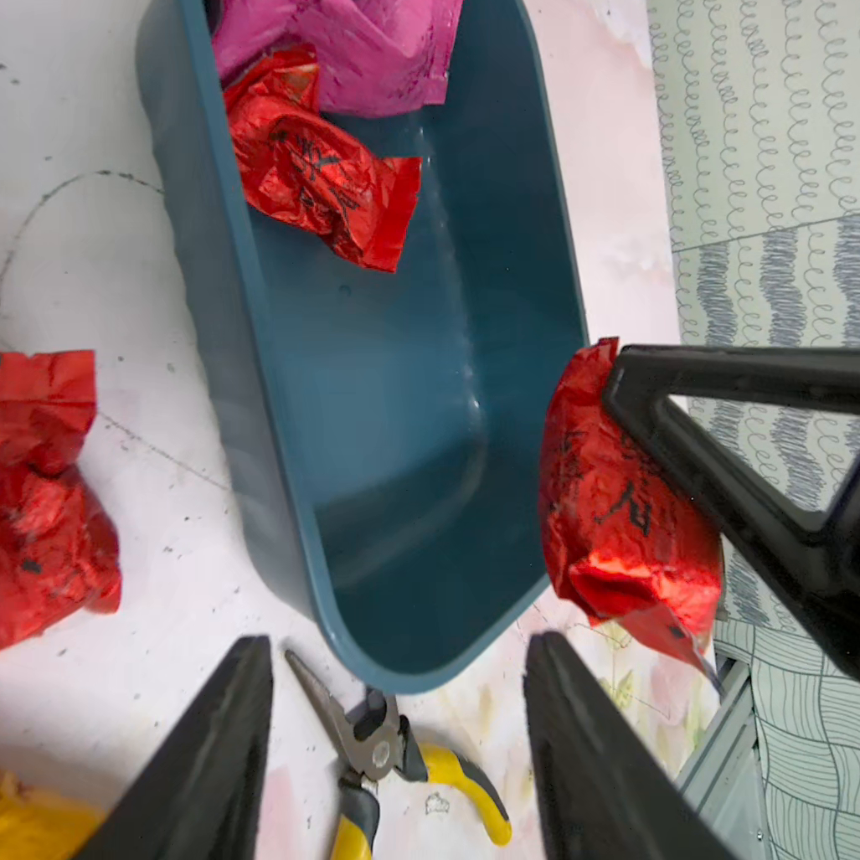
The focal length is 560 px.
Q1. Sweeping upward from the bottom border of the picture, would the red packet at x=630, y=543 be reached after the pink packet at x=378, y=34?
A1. no

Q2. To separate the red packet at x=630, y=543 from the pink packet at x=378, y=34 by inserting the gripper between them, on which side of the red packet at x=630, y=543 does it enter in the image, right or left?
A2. left

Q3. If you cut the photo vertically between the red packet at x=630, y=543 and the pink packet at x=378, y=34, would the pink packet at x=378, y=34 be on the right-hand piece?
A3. no

